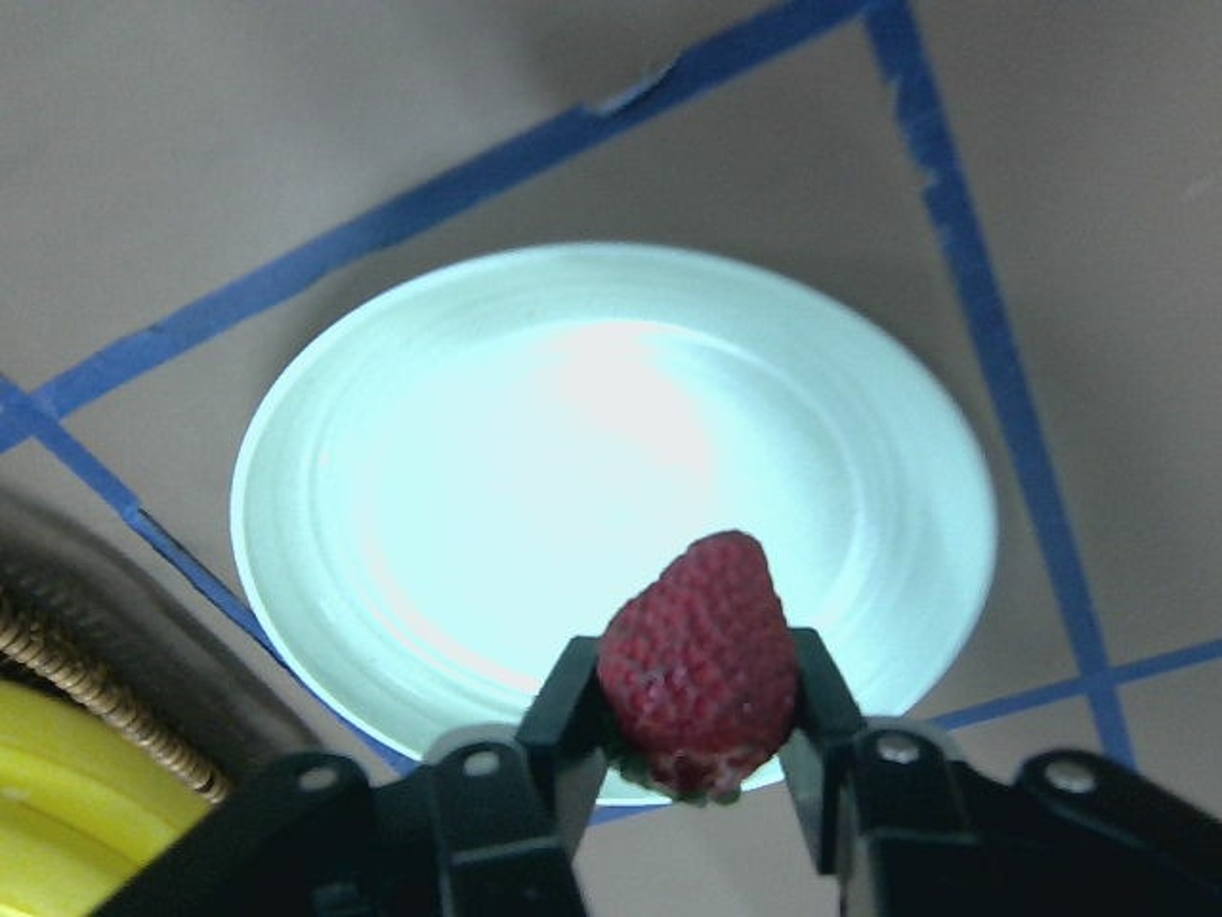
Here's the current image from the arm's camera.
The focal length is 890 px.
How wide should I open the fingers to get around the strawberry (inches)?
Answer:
1.2 inches
